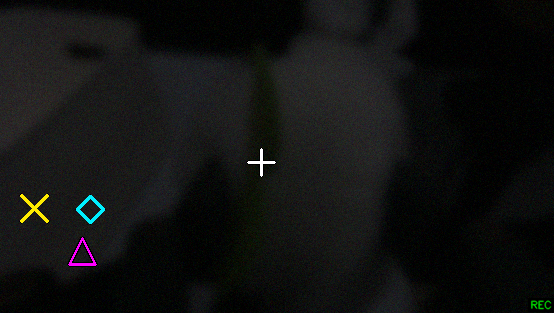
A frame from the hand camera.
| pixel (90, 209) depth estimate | 257 millimeters |
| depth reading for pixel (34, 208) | 202 millimeters |
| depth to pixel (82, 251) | 258 millimeters |
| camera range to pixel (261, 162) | 81 millimeters |
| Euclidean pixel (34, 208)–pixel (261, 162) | 212 millimeters |
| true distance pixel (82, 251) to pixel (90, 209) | 39 millimeters |
